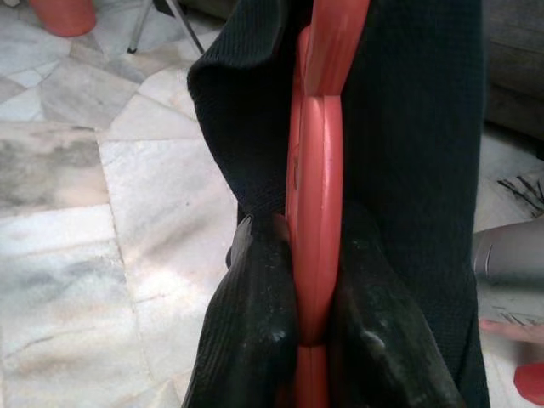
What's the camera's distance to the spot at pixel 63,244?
Depth: 34.8 inches.
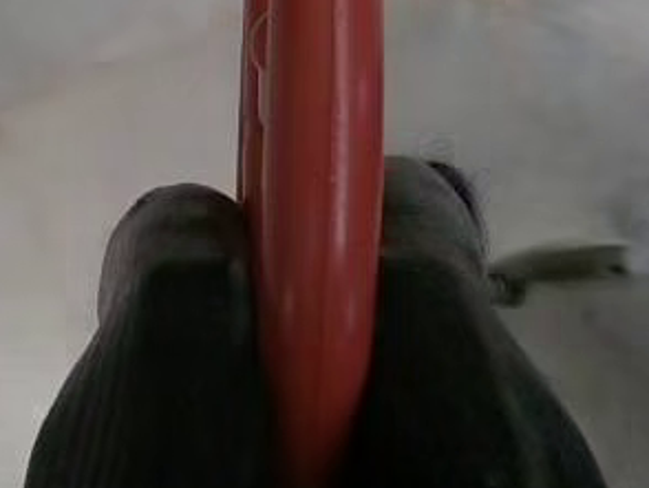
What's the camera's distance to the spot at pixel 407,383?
Depth: 2.4 inches.
